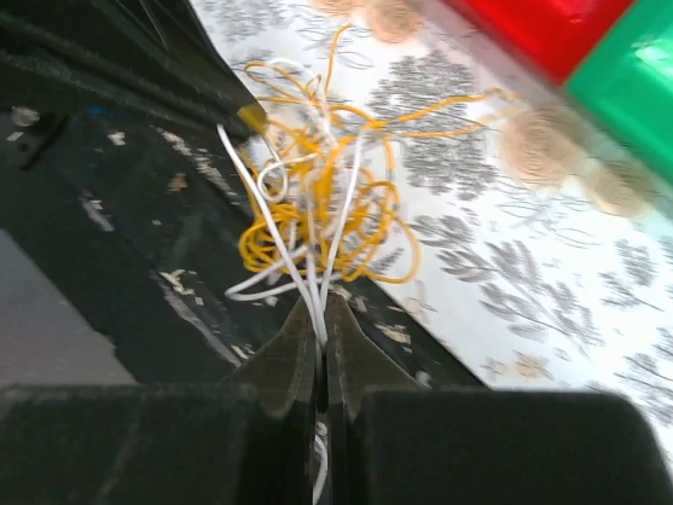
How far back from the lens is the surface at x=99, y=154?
Roughly 30.7cm from the viewpoint.
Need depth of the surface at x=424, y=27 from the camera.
The surface at x=424, y=27 sits about 25.7cm away.
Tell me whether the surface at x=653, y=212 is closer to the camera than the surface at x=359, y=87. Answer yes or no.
Yes.
